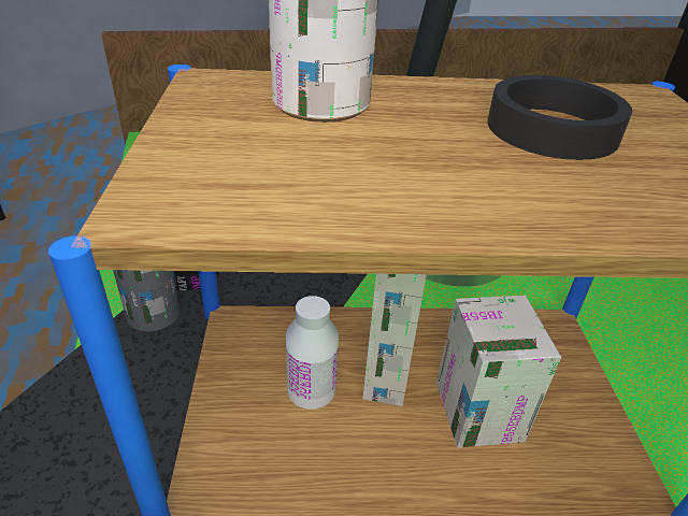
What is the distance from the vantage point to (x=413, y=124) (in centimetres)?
39.5

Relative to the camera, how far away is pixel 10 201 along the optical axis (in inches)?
85.98

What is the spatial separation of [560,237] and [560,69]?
956mm

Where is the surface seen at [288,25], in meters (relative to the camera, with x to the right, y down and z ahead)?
(-0.036, -0.150, 0.352)

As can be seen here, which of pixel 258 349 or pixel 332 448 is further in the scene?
pixel 258 349

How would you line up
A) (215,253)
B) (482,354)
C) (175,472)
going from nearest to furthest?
(215,253) < (482,354) < (175,472)

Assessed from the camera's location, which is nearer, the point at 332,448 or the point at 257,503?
the point at 257,503

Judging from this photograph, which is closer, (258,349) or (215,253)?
(215,253)

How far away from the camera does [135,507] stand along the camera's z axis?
0.454 meters

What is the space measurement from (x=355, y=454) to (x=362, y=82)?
1.040ft

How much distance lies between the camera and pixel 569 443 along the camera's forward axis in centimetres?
50.7

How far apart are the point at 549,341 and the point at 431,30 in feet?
1.719

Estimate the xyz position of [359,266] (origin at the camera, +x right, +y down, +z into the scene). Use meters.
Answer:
(0.008, 0.004, 0.275)

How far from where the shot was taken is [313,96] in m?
0.374

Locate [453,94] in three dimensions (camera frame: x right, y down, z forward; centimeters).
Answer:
(8.9, -13.4, 44.6)

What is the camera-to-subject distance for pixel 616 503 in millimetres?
462

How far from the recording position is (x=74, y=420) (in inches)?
20.34

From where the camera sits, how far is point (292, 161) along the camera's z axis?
1.117ft

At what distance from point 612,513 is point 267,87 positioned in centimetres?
45.2

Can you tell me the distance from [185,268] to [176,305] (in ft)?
1.195

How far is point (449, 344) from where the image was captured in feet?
1.660

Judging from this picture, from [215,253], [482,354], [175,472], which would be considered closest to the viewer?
[215,253]

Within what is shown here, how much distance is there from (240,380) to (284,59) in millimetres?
320
